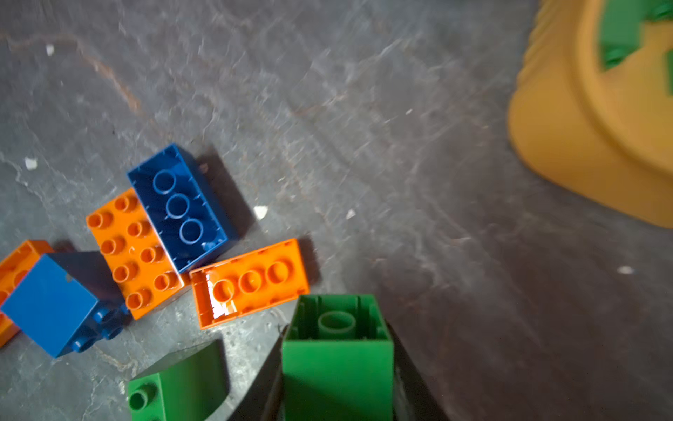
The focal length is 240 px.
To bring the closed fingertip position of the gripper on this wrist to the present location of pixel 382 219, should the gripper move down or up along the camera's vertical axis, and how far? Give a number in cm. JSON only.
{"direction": "up", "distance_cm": 4.1}

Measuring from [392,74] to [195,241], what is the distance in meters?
0.166

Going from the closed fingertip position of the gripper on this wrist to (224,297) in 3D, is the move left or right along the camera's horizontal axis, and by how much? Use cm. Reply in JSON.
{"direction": "left", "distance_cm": 6.4}

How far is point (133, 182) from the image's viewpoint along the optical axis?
0.136 metres

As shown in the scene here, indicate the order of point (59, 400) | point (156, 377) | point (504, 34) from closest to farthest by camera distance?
point (156, 377)
point (59, 400)
point (504, 34)

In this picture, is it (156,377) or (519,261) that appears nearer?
(156,377)

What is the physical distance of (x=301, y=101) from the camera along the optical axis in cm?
16.8

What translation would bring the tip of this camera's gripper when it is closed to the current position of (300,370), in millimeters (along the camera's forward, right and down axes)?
(-26, -8, -5)

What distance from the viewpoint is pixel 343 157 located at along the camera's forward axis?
0.533ft

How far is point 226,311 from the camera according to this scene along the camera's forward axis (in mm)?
141

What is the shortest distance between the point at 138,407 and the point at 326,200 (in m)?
0.135

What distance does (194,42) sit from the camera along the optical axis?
17.4 centimetres

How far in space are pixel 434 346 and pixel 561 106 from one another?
14.0 centimetres

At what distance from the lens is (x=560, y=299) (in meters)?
0.151

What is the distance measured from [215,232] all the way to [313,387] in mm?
105

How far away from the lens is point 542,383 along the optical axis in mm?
144

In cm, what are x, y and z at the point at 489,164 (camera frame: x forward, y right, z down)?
(16.3, 10.8, -2.5)

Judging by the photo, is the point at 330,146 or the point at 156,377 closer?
the point at 156,377

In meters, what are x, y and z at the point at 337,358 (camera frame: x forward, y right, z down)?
(0.069, 0.001, 0.042)

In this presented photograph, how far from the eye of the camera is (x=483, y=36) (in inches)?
6.95

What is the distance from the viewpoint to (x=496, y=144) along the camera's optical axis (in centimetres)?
16.5

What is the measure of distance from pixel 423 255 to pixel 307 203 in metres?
0.082

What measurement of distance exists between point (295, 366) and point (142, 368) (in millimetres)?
137

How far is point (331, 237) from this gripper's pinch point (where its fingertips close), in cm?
6.8

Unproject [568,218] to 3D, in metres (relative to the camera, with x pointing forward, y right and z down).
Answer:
(0.158, 0.158, 0.009)

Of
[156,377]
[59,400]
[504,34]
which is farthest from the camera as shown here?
[504,34]

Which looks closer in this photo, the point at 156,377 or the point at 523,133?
the point at 156,377
